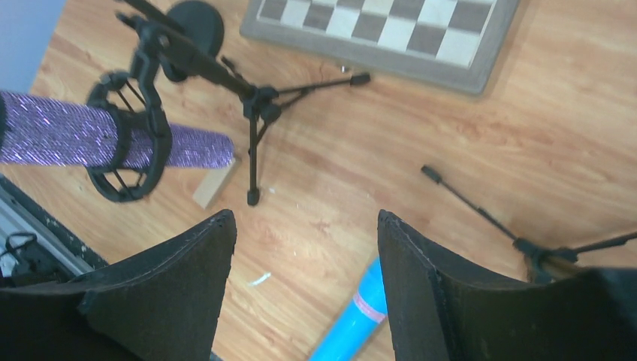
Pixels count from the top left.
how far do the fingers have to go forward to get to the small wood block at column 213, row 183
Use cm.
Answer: 17.0
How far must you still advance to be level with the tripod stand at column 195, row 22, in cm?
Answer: 35.6
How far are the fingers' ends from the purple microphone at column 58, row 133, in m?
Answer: 0.157
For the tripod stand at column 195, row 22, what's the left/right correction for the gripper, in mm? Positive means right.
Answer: -157
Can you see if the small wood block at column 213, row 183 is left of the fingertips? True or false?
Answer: true
